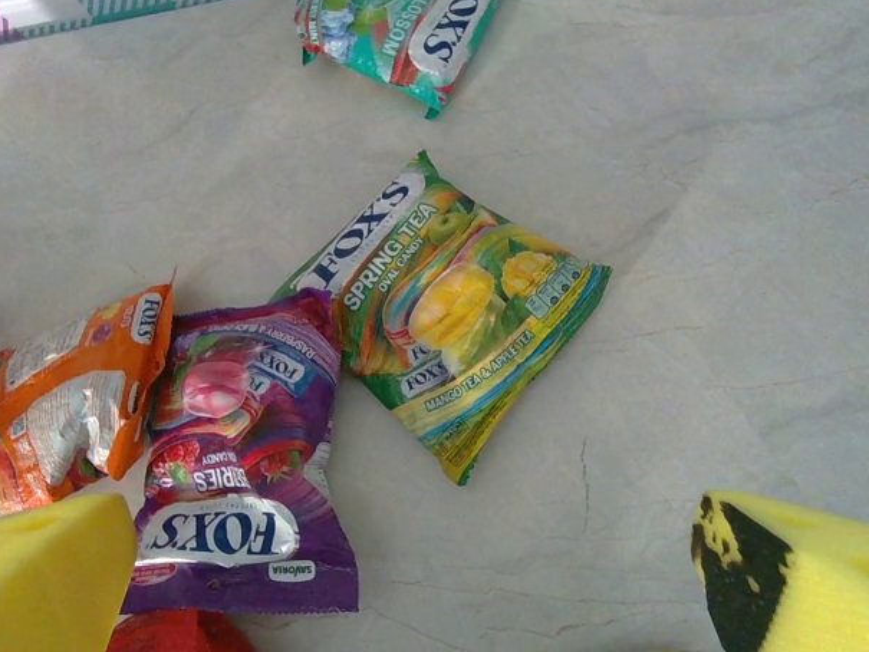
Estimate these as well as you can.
**Question:** Is the statement 'the purple pouch at x=242, y=536 is to the right of the gripper, as the camera sees it' false or true?
A: false
B: true
**Answer:** A

**Question:** Reading this photo left to right like a line of text, which comes first, the purple pouch at x=242, y=536 or the orange pouch at x=56, y=407?
A: the orange pouch
B: the purple pouch
**Answer:** A

**Question:** If the orange pouch at x=56, y=407 slid sideways at a constant speed, which way, left or right, would get it out of the photo sooner?
A: left
B: right
**Answer:** A

